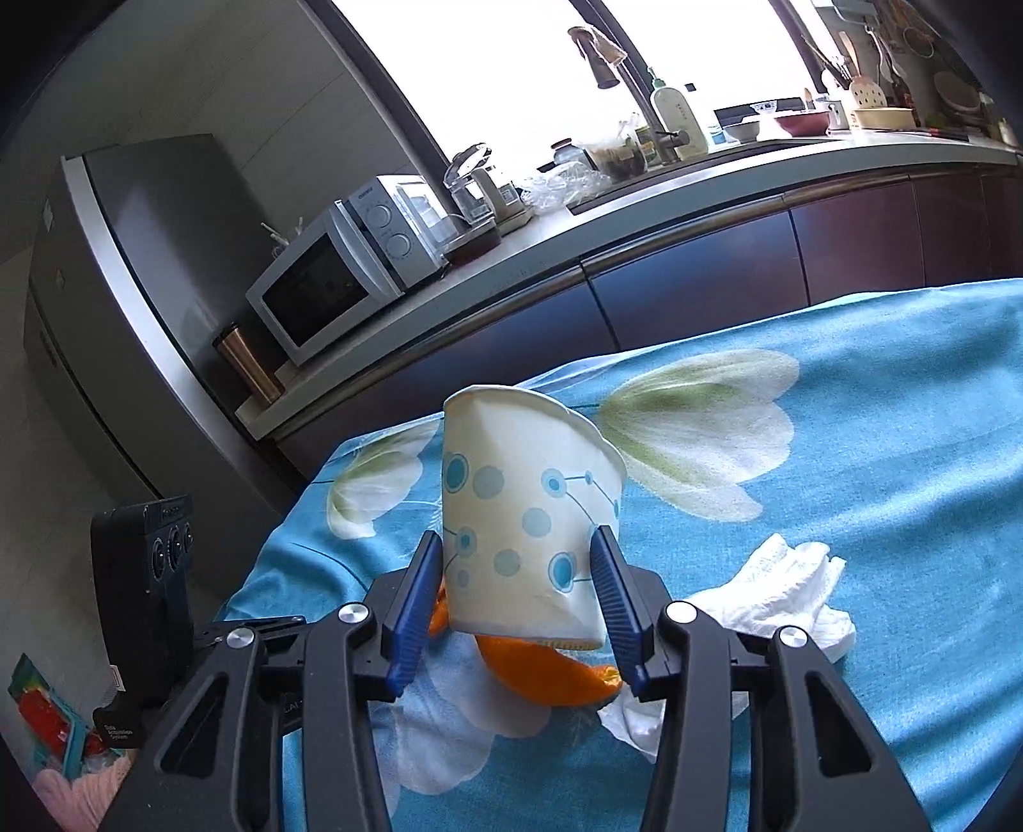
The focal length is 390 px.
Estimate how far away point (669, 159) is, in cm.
72.7
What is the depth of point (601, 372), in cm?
28.7
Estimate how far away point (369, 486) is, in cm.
37.0
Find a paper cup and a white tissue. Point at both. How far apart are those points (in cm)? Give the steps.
Paper cup: at (531, 475), depth: about 11.6 cm
White tissue: at (783, 585), depth: about 10.3 cm
Difference in the image plane: about 9.4 cm
Depth difference = 11.6 - 10.3 = 1.3 cm
Distance = sqrt(difference in the image plane^2 + depth difference^2) = sqrt(9.4^2 + 1.3^2) = 9.5 cm
